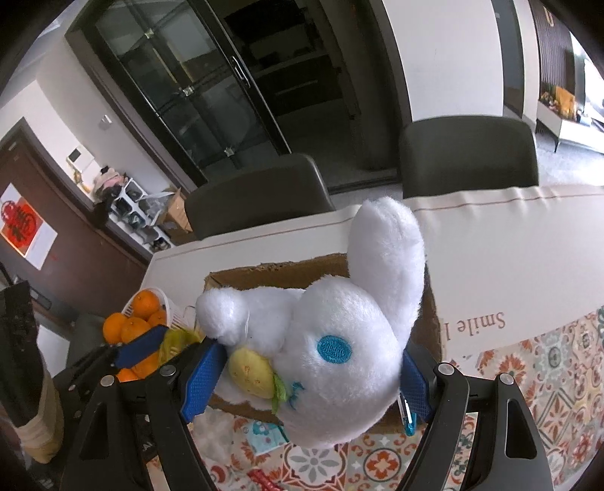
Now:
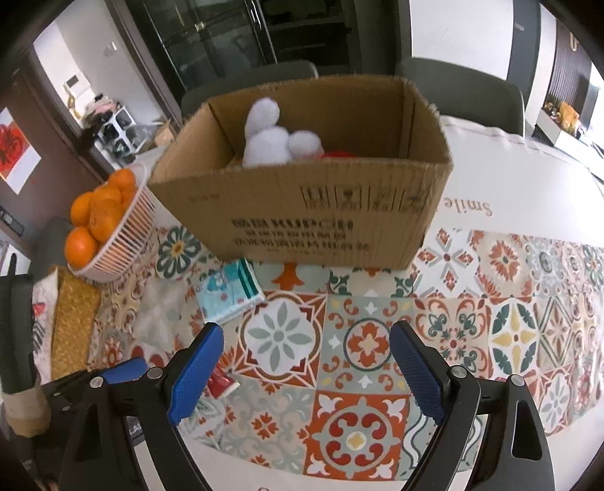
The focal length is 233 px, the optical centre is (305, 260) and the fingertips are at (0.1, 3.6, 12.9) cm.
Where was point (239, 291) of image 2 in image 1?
[279, 437]
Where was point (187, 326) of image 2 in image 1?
[239, 449]
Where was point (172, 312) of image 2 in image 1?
[224, 437]
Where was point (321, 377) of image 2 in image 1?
[347, 486]
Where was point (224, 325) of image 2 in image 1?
[270, 452]
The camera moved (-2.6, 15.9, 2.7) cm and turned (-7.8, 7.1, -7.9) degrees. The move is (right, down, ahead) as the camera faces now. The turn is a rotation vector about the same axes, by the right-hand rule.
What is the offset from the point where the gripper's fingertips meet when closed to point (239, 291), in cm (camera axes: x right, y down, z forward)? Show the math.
Match in image 1: (279, 437)
Lens distortion: too large to triangulate
Estimated depth: about 23.6 cm
Right of the camera: about -7.0 cm
Down from the camera: about 3.3 cm
From the fingertips = (right, down, depth) - fingertips = (-7.0, 3.3, 23.6) - (0.1, 3.6, 12.9) = (-7.1, -0.3, 10.7) cm
Is that point where the fingertips would close? no
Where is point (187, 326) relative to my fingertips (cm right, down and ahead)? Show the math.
Match in image 1: (239, 449)
Lens distortion: too large to triangulate
Estimated depth: about 25.8 cm
Right of the camera: about -14.9 cm
Down from the camera: about 8.4 cm
From the fingertips = (right, down, depth) - fingertips = (-14.9, 8.4, 25.8) - (0.1, 3.6, 12.9) = (-15.0, 4.8, 12.9) cm
Is that point where the fingertips would close? no
